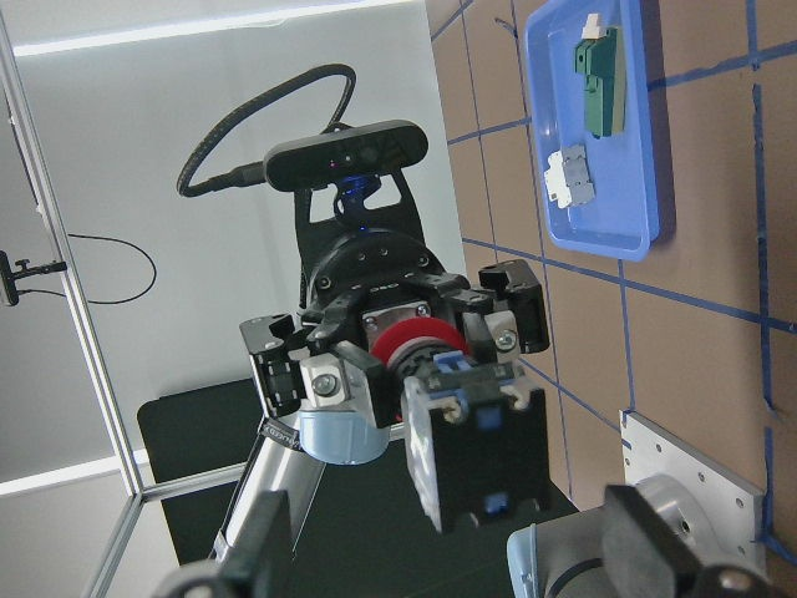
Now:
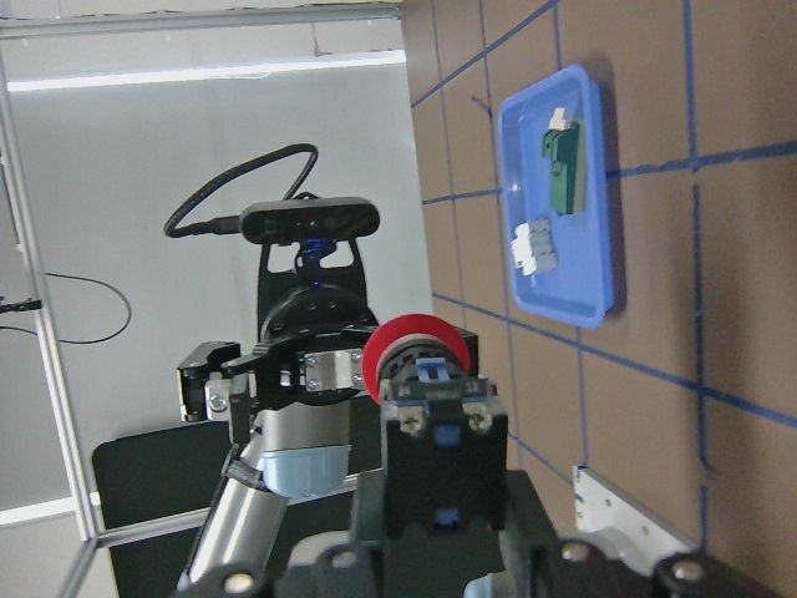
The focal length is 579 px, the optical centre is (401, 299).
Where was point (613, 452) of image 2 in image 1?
[661, 395]
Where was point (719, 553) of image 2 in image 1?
[786, 501]
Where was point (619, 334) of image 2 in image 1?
[667, 265]
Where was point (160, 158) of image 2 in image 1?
[178, 116]
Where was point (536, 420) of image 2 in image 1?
[576, 364]
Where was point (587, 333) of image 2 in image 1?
[631, 267]
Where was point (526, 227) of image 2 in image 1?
[559, 155]
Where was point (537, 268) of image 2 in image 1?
[573, 200]
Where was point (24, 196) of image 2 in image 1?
[39, 159]
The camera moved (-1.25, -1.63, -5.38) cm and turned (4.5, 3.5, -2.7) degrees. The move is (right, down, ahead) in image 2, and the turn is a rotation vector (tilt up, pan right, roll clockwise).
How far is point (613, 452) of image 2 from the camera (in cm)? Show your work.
Same point in image 1: (661, 395)
Lens distortion: small
Corrected for the turn = (661, 395) rotated by (-4.5, -3.5, 2.7) degrees = (618, 451)
Disparity in x = 618 - 613 = 5 px, too small to triangulate
Estimated depth ~ 80.7 cm
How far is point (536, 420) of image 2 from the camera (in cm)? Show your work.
Same point in image 1: (576, 364)
Lens distortion: small
Corrected for the turn = (576, 364) rotated by (-4.5, -3.5, 2.7) degrees = (536, 416)
Disparity in y = 416 - 420 = -4 px, too small to triangulate
Estimated depth ~ 103.0 cm
